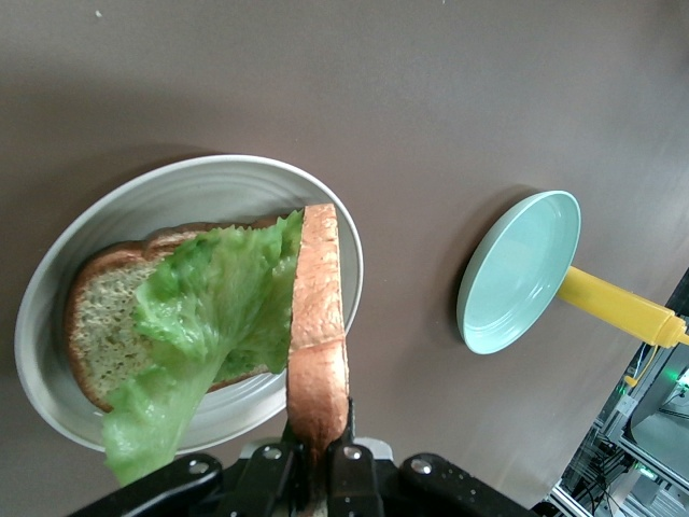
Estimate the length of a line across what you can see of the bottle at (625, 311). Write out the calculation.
Physical size ≈ 4.6 cm
Edges: (618, 328), (633, 294)
Apparent size = √((633 - 618)² + (328 - 294)²) = 37 px
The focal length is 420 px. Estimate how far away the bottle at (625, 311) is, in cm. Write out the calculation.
Depth = focal length × physical size / apparent size = 420 × 4.6 / 37 = 52.2 cm
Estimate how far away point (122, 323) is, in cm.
21.1
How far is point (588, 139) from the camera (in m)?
0.460
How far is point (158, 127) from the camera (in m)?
0.205
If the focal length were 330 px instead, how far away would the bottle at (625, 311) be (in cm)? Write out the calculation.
Depth = focal length × physical size / apparent size = 330 × 4.6 / 37 = 41.0 cm
